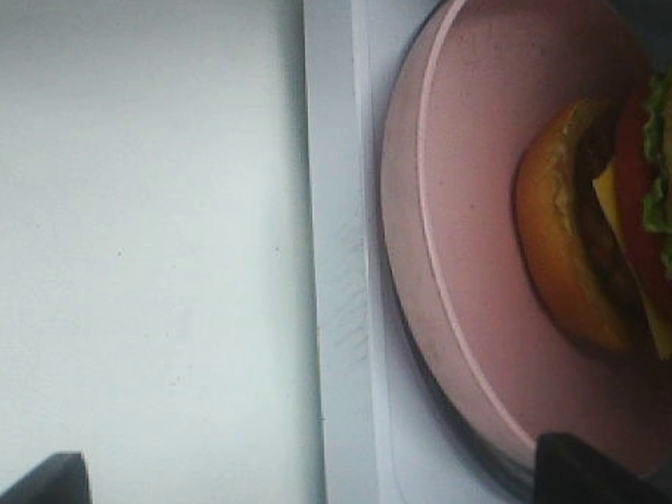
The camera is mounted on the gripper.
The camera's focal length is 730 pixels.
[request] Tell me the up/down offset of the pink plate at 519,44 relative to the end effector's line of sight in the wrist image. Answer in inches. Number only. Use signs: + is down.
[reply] -2.4
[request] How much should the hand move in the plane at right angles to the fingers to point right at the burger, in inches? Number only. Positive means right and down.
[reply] [4.8, -0.7]
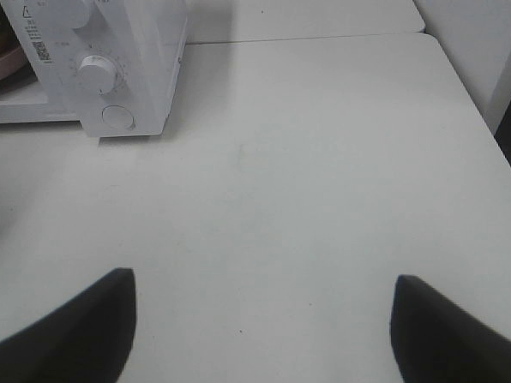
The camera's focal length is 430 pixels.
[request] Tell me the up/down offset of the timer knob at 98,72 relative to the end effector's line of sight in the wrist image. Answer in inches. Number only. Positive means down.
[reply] -1.1
